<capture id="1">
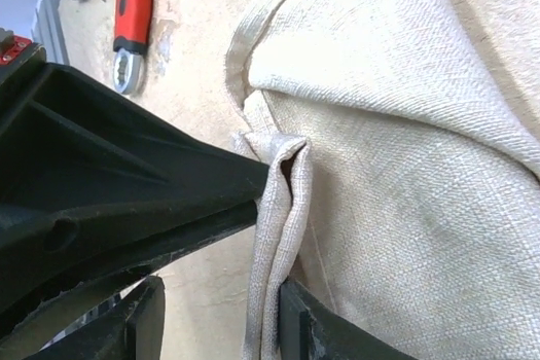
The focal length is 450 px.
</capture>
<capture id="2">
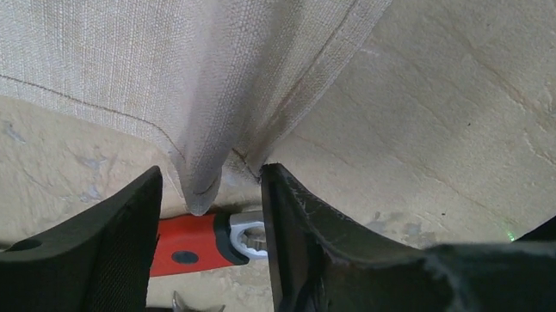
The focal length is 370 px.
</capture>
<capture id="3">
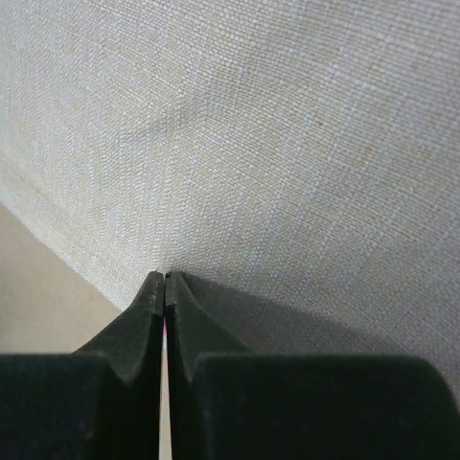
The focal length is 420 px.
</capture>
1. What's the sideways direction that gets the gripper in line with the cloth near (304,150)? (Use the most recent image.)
right
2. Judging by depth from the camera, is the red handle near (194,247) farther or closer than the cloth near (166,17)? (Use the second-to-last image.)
farther
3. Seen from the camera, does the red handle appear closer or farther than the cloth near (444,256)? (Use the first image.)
farther
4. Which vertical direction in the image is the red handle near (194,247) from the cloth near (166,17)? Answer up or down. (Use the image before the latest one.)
down
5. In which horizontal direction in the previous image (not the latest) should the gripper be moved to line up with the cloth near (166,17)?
left
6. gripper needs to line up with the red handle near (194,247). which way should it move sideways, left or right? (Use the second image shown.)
left
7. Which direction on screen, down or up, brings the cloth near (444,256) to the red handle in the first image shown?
up
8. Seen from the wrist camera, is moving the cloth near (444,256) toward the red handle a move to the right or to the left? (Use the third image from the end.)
left
